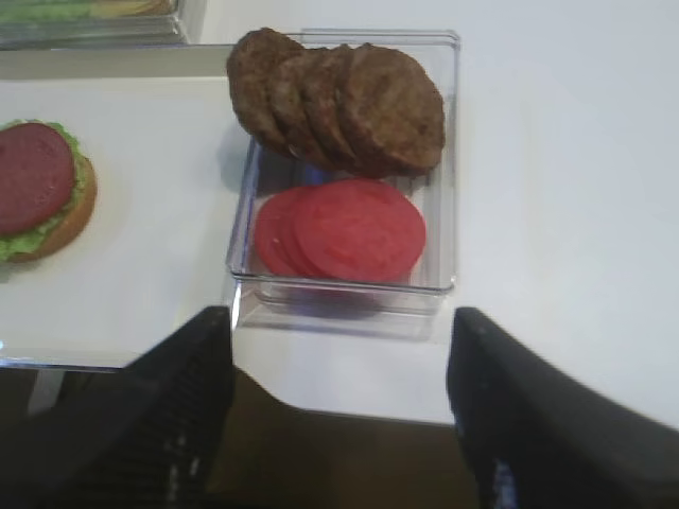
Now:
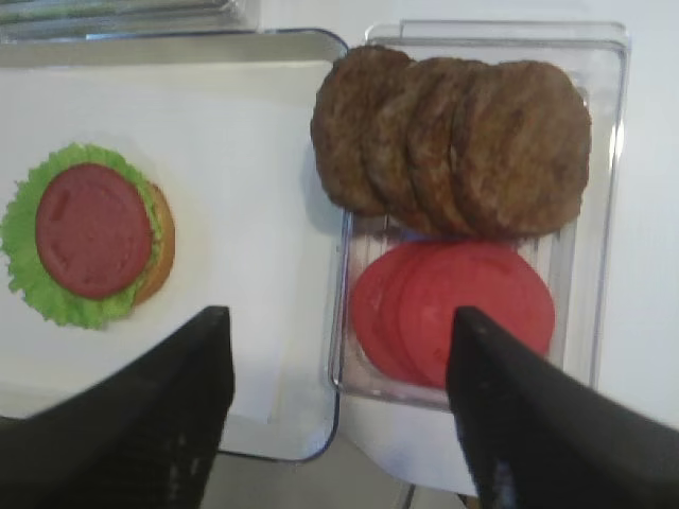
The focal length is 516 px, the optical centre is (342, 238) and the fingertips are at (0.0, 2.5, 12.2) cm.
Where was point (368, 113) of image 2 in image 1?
[273, 65]
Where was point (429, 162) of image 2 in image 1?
[319, 94]
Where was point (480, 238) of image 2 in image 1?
[362, 170]
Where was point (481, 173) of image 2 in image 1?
[358, 103]
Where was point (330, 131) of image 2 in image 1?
[241, 68]
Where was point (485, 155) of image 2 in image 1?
[361, 92]
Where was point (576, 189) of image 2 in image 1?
[436, 143]
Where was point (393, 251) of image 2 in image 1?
[290, 190]
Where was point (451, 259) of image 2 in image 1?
[339, 189]
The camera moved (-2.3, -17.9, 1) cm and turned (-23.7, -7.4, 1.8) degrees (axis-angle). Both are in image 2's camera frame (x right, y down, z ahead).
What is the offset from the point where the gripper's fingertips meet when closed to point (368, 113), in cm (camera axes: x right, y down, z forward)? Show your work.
Match in image 1: (273, 65)
Lens distortion: small
With the camera's turn undone = (273, 65) rotated by (23.7, 7.4, -1.8) degrees = (321, -224)
Disparity in y = -224 - 113 = -337 px
Pixels from centre = -224 - 238 = -462 px
Depth = (focal length × move down - pixels from centre × move ahead) / disparity = (516 × (-17.9) - (-462) × 1) / (-337) = (-9236.4 - (-462)) / (-337) = -8774.4 / (-337) = 26.0 cm
Right of the camera = (x - centre x) × depth / focal length = (368 - 342) × 26.0 / 516 = 1.3 cm
Down from the camera = (y - centre y) × depth / focal length = (113 - 238) × 26.0 / 516 = -6.3 cm
From the fingertips = (right, down, depth) - fingertips = (1.3, -6.3, 26.0) - (0.0, 2.5, 12.2) = (1.3, -8.8, 13.8) cm
If I closed now, would that point be between the fingertips? no
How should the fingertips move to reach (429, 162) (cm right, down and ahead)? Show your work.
Match in image 1: (319, 94)
Lens distortion: small
With the camera's turn undone = (319, 94) rotated by (23.7, 7.4, -1.8) degrees = (380, -185)
Disparity in y = -185 - 162 = -347 px
Pixels from centre = -185 - 238 = -423 px
Depth = (focal length × move down - pixels from centre × move ahead) / disparity = (516 × (-17.9) - (-423) × 1) / (-347) = (-9236.4 - (-423)) / (-347) = -8813.4 / (-347) = 25.4 cm
Right of the camera = (x - centre x) × depth / focal length = (429 - 342) × 25.4 / 516 = 4.3 cm
Down from the camera = (y - centre y) × depth / focal length = (162 - 238) × 25.4 / 516 = -3.7 cm
From the fingertips = (right, down, depth) - fingertips = (4.3, -3.7, 25.4) - (0.0, 2.5, 12.2) = (4.3, -6.2, 13.2) cm
If I closed now, would that point be between the fingertips? no
